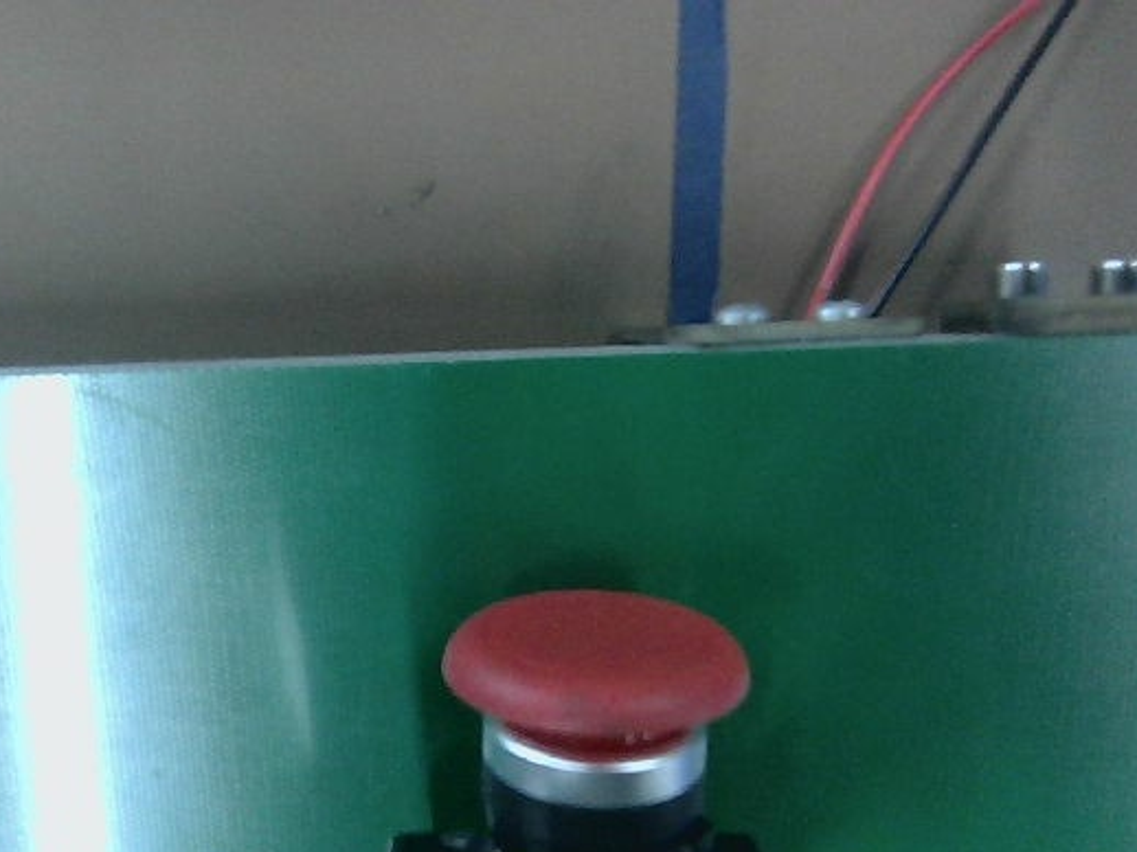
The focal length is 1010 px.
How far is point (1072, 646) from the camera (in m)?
0.15
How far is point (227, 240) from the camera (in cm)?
20.9
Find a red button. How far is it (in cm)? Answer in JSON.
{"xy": [595, 675], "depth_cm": 13.2}
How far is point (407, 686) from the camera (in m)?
0.16
